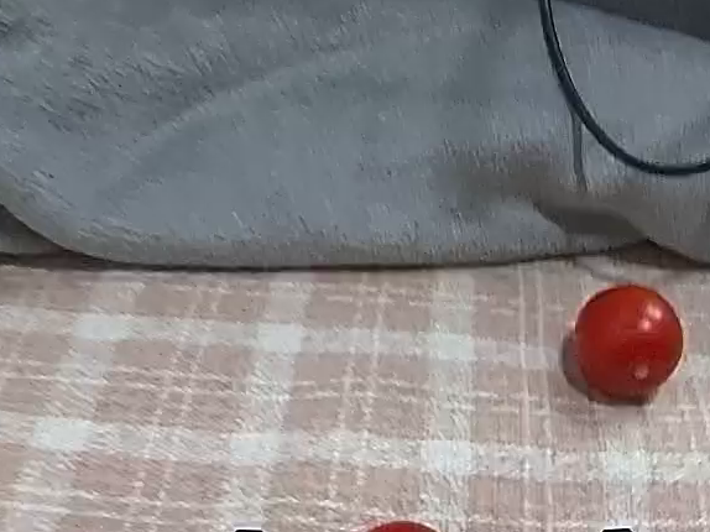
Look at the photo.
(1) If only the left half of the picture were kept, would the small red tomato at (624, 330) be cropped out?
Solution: yes
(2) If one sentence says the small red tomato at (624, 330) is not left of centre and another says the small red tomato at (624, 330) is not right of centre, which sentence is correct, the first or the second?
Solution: the first
